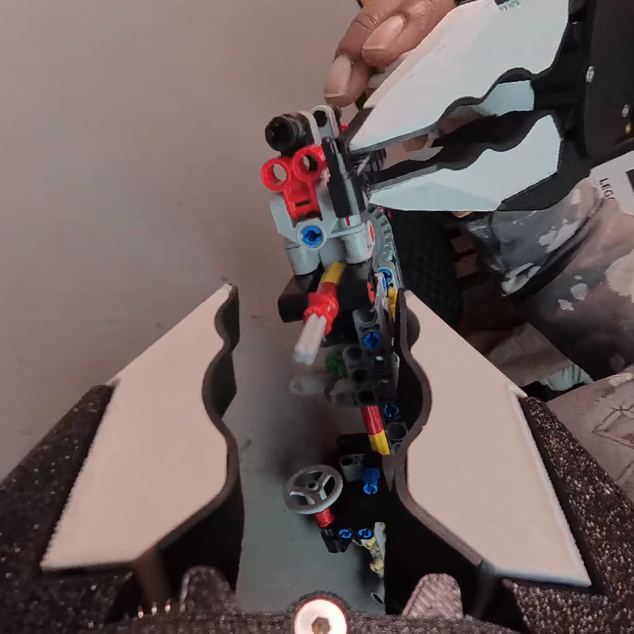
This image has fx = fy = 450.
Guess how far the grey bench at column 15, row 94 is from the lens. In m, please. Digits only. 0.143
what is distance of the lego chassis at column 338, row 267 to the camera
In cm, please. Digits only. 13.0
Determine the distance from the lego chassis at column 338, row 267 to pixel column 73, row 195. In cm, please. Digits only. 9.1
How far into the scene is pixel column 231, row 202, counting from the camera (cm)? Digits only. 21.9
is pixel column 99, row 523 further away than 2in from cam Yes.
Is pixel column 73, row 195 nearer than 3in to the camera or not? No.
